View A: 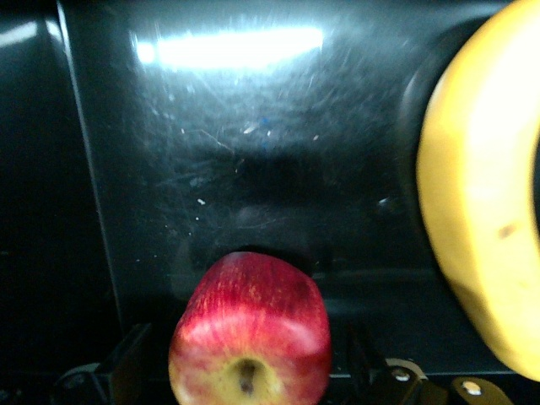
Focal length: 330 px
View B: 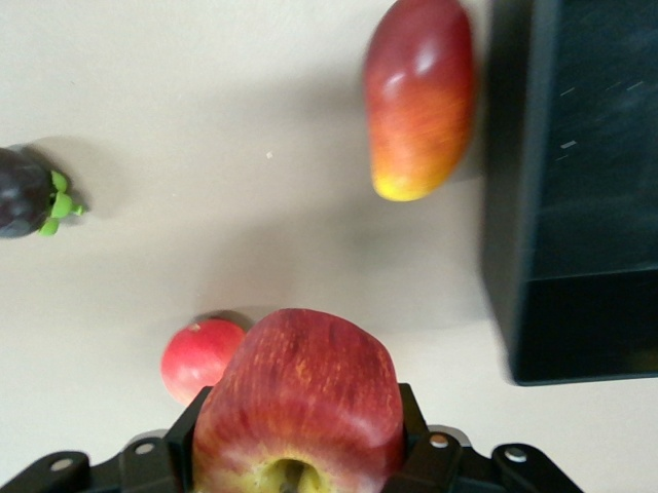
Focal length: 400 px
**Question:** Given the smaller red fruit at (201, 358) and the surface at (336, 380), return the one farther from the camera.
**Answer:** the smaller red fruit at (201, 358)

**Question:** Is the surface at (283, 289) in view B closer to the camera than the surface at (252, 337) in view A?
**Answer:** no

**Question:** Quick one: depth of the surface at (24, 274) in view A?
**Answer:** 7.1 inches

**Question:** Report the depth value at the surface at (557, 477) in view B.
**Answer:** 3.7 inches

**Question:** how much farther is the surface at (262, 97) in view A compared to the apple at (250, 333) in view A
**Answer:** 1.4 inches

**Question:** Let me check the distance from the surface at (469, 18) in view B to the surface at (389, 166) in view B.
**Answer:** 3.4 inches

